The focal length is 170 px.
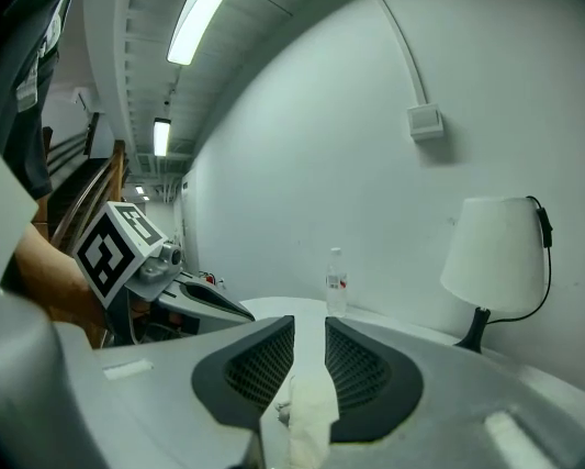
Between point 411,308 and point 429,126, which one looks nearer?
point 429,126

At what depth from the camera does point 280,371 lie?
86 millimetres

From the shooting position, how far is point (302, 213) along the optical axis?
723 millimetres

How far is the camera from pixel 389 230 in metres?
0.448

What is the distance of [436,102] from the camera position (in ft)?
0.939

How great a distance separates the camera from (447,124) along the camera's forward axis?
28.1 cm

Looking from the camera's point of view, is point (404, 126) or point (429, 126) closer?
point (429, 126)

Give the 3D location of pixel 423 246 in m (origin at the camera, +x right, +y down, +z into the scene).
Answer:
(0.357, 0.033, 0.375)

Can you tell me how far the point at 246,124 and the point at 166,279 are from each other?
1289mm

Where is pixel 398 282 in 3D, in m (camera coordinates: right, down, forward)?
(0.320, 0.148, 0.431)

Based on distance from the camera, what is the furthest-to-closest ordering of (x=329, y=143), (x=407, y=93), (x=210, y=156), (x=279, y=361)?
1. (x=210, y=156)
2. (x=329, y=143)
3. (x=407, y=93)
4. (x=279, y=361)

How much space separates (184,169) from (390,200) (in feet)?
14.115

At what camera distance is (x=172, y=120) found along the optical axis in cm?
193.3

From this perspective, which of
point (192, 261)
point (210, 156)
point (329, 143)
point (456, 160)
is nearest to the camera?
point (456, 160)

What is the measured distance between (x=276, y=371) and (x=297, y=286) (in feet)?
2.383

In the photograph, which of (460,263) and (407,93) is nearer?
(460,263)

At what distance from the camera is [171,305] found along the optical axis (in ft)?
0.401

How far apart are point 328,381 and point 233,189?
134.0 cm

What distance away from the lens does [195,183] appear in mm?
2505

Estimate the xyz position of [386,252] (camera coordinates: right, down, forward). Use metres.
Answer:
(0.288, 0.054, 0.457)

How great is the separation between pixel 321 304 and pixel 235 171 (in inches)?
45.23

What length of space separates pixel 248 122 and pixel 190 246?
2738mm

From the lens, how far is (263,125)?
2.999 ft
